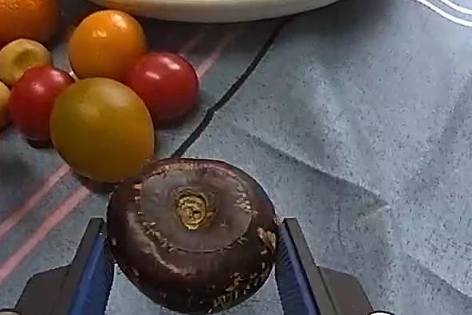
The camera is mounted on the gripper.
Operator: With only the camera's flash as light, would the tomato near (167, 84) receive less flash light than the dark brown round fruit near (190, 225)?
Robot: yes
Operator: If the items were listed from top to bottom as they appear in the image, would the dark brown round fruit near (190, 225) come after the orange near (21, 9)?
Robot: yes
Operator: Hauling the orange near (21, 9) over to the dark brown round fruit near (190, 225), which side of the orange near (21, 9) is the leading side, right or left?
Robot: right
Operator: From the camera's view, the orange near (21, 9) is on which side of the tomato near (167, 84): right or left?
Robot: left
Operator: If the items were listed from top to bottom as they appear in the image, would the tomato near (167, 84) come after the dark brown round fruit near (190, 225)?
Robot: no
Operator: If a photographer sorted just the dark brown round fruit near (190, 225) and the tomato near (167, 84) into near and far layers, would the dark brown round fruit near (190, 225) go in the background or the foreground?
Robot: the foreground
